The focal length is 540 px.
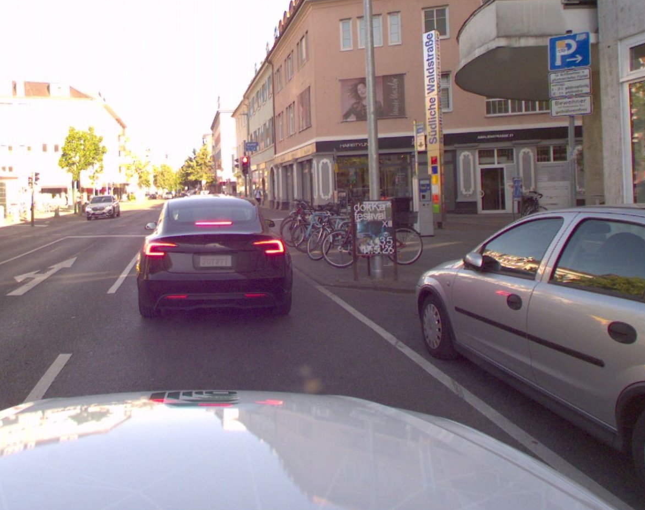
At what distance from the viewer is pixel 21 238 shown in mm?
18503

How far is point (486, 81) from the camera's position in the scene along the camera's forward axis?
12.9m

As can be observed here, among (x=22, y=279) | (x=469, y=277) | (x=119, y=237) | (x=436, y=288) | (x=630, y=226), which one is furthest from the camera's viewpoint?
(x=119, y=237)

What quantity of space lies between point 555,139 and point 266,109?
22871 mm

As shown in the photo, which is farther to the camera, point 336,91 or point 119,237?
point 336,91

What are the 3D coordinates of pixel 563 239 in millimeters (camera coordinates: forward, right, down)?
(3726, 1372, -120)

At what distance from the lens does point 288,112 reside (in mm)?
34787

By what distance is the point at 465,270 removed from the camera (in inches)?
189

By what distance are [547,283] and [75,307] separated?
547 centimetres

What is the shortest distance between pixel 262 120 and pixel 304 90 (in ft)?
53.9

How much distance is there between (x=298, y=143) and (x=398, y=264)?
22508 millimetres

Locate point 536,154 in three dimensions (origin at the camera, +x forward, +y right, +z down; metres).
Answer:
(26.69, 9.02, -4.58)

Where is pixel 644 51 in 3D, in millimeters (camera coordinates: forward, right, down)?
(9368, 4703, -3135)

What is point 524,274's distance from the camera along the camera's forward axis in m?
3.97

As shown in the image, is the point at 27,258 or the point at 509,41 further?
the point at 27,258

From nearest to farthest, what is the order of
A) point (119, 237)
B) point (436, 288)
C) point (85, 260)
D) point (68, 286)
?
point (436, 288)
point (68, 286)
point (85, 260)
point (119, 237)

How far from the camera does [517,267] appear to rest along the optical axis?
4.18m

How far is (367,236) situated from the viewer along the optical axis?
356 inches

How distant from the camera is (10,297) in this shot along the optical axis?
23.7 ft

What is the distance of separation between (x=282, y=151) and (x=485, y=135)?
1444cm

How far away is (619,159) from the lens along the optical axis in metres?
9.57

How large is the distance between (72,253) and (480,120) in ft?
66.4

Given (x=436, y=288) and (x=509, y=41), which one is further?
(x=509, y=41)
